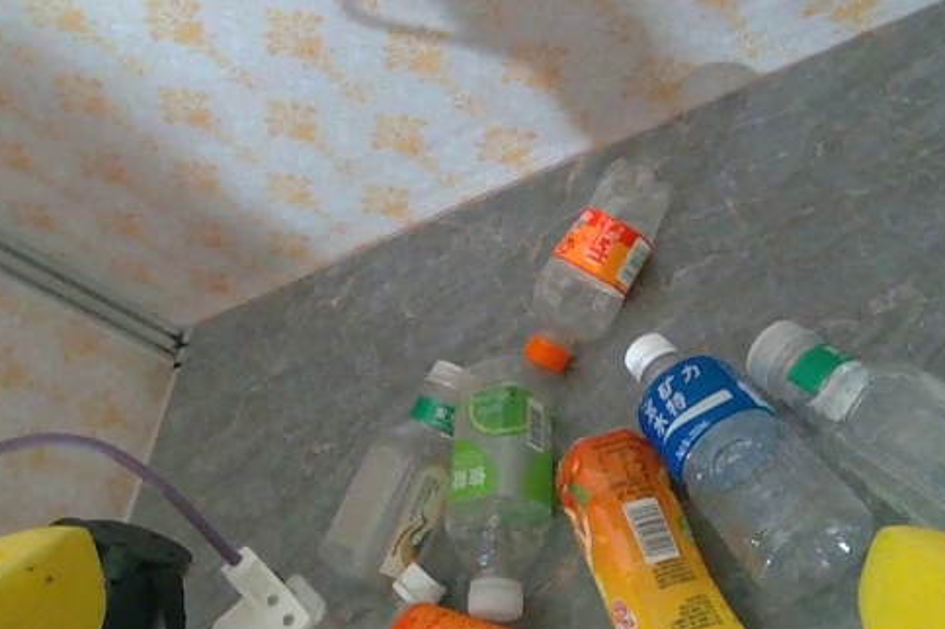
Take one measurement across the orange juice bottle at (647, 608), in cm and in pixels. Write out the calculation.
True size ~ 5.3 cm
Edges: (613, 624), (711, 579)
Size in the image = sqrt((711 - 613)**2 + (624 - 579)**2) = 108 px
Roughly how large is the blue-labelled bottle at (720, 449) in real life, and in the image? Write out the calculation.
True size ~ 16.2 cm
Edges: (627, 352), (841, 575)
Size in the image = sqrt((841 - 627)**2 + (575 - 352)**2) = 309 px
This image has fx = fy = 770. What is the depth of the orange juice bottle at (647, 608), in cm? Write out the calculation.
Depth = focal length * true size / size in the image = 770 * 5.3 / 108 = 37.8 cm
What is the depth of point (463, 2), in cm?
55.4
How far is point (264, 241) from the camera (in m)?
0.820
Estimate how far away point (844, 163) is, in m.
0.494
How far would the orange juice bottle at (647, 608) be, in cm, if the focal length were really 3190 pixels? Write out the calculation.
Depth = focal length * true size / size in the image = 3190 * 5.3 / 108 = 156.5 cm
